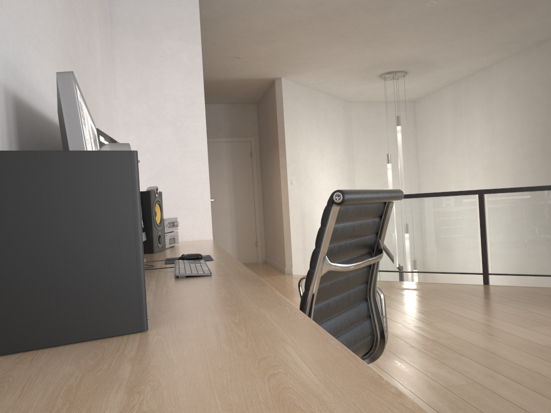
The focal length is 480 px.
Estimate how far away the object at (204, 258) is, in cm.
207.5
